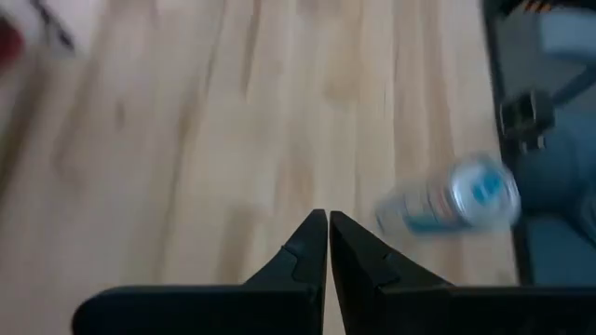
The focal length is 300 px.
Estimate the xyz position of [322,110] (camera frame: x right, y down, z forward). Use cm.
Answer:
(2.6, -7.0, 35.4)

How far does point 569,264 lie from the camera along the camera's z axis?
0.338 metres

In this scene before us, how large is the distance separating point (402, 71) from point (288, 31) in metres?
0.156

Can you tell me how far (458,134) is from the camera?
14.64 inches

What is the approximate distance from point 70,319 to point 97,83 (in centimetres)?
23.3

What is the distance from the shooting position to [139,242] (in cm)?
28.2

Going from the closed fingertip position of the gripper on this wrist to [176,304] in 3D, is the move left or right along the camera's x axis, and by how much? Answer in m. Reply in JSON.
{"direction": "left", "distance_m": 0.024}

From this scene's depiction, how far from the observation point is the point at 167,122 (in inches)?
12.66

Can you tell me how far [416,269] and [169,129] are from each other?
310 millimetres

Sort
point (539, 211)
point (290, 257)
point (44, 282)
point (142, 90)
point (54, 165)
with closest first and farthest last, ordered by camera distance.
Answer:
point (290, 257), point (44, 282), point (54, 165), point (142, 90), point (539, 211)

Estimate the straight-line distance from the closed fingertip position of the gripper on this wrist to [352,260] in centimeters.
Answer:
3.6

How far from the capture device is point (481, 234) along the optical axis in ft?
1.100

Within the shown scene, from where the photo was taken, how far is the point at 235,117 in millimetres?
335

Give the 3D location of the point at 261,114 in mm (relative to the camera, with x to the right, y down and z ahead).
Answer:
(-45, -63, 341)

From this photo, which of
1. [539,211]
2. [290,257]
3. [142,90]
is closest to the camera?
[290,257]

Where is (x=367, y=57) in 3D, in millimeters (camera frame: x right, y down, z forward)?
(86, -146, 387)

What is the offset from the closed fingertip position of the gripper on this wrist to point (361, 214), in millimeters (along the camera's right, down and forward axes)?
(55, 28, 213)

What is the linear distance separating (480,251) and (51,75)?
0.500m

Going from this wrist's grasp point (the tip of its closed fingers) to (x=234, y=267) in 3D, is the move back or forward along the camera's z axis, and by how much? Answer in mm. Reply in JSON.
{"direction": "forward", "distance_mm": 178}

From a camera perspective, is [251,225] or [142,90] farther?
[142,90]

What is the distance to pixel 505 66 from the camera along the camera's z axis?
0.417 meters

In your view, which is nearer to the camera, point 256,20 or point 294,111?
point 294,111

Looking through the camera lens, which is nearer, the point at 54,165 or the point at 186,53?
the point at 54,165

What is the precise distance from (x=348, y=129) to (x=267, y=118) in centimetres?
9.4

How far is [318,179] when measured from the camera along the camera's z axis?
1.073 ft

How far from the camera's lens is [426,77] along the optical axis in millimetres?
391

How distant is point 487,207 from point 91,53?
410 mm
